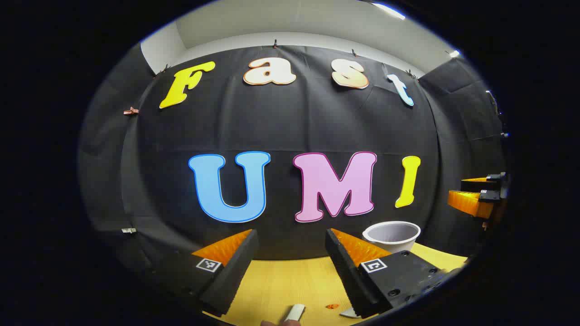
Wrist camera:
Need depth of the bin located at (392, 235) from the camera. Reply in plain English.
42.1 centimeters or so.

Distance of the point at (191, 98) relative to the bin located at (392, 235)? Reply in plain English.
Roughly 105.6 centimeters.

In this image, is the point at (301, 246) over 39 centimeters away from the camera? Reply YES or NO.
YES.

Estimate the camera's range to the point at (218, 148). Reply in plain English.
That's 45.5 centimeters.

How far are the point at (301, 246) and the point at (389, 125) from each other? Reply in plain English.
Estimated: 67.7 centimeters.

What's the depth of the point at (389, 125) in this frame? Reply in plain English.
Maybe 47.8 centimeters.

Depth reading at the point at (191, 98)? Reply in plain English.
Looks like 43.8 centimeters.

Quick one: depth of the point at (379, 95)? Reply in plain English.
It's roughly 47.8 centimeters from the lens.

